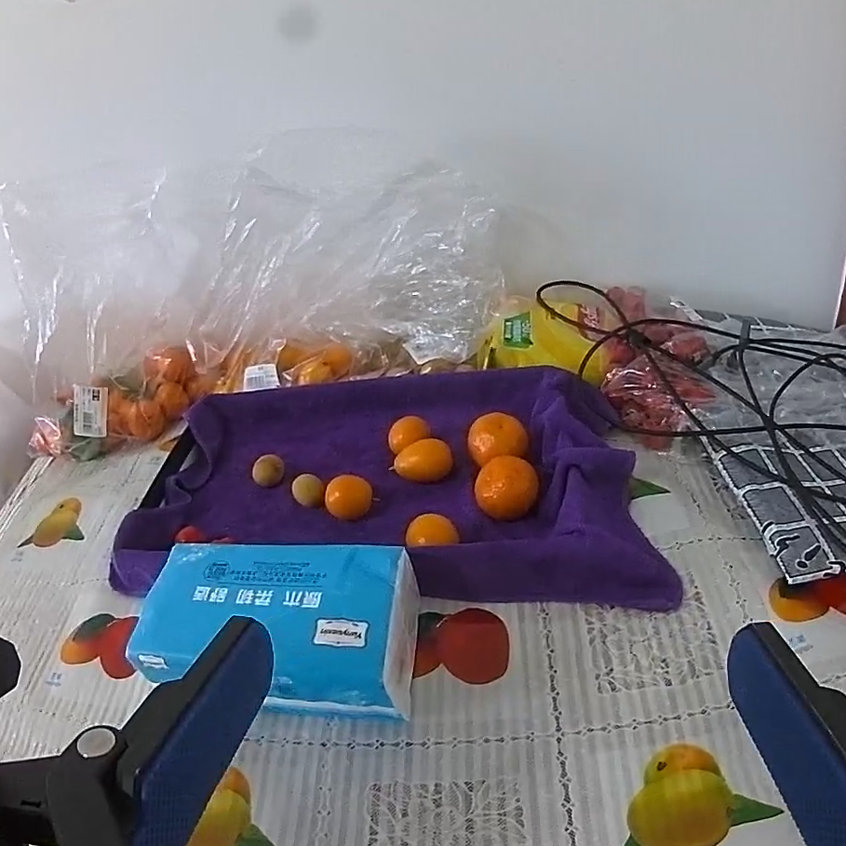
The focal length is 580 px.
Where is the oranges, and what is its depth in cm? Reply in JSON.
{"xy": [507, 486], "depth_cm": 37.8}
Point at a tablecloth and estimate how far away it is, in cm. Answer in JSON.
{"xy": [583, 761], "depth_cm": 26.3}
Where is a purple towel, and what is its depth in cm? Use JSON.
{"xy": [323, 437], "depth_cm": 48.8}
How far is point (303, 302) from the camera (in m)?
0.488
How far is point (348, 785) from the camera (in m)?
0.256
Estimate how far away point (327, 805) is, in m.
0.246
